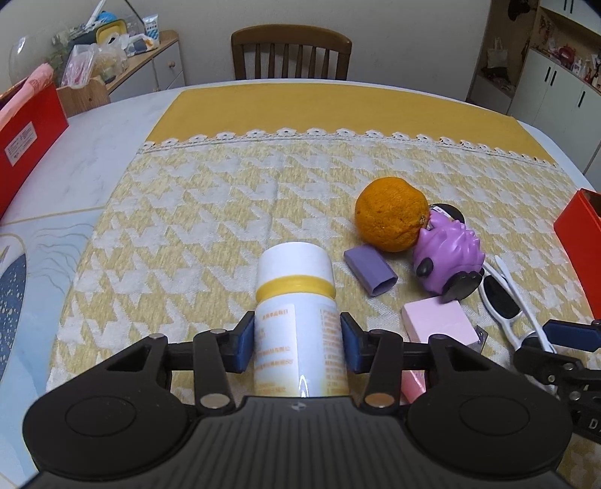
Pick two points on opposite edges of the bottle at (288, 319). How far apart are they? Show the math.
Real span ≈ 3.9 cm
Opposite edges: (255, 319), (339, 319)
Span in pixels = 339 − 255 = 84 px
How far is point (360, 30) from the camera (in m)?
0.824
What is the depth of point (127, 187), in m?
0.247
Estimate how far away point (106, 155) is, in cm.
29.3
